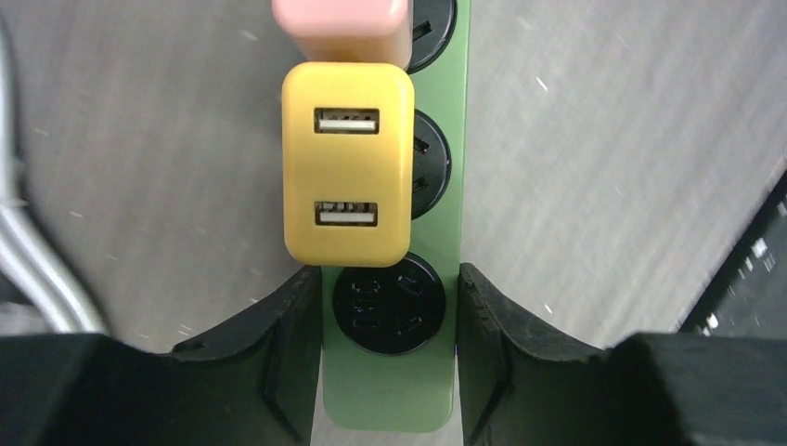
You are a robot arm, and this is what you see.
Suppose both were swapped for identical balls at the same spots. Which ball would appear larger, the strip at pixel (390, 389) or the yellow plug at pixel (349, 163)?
the yellow plug
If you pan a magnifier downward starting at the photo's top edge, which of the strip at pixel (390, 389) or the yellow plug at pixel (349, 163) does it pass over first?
the yellow plug
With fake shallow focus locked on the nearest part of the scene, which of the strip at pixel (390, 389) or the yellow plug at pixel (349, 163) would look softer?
the strip
